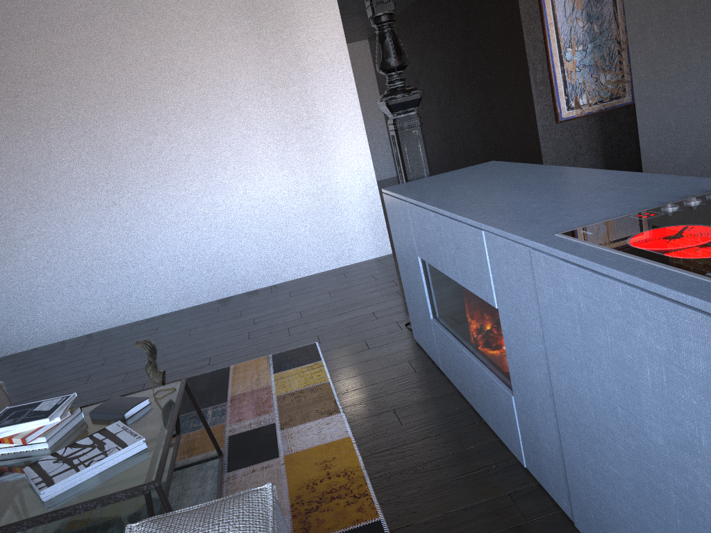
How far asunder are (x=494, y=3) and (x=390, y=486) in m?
4.85

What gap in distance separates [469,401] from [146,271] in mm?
3419

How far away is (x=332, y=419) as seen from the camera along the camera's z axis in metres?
2.64

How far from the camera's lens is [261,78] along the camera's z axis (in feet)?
16.2

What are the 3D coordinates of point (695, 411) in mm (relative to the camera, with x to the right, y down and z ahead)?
(564, 235, 1021)

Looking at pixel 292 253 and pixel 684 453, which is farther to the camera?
pixel 292 253

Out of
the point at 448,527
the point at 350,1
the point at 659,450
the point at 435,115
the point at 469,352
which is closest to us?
the point at 659,450

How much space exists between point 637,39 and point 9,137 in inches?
186

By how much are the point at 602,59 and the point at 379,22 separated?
9.92 ft

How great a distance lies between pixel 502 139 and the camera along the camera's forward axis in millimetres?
6216

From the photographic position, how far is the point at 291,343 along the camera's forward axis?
12.2 ft

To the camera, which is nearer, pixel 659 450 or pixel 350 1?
pixel 659 450

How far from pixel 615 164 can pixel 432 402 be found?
3.94m

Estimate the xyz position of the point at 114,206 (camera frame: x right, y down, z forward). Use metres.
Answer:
(-1.93, -0.51, 4.93)

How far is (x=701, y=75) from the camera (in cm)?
393

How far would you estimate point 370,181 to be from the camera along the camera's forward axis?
525 cm

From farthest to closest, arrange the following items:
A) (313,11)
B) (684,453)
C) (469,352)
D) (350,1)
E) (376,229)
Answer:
(350,1), (376,229), (313,11), (469,352), (684,453)

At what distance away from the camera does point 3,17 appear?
178 inches

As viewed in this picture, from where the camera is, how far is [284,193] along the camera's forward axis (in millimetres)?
5145

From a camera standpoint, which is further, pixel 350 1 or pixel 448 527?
pixel 350 1

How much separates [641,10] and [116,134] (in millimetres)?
3983

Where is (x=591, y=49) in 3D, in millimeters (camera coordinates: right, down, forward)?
(2034, -1901, 5297)

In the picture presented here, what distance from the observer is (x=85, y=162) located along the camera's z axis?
4.83 m
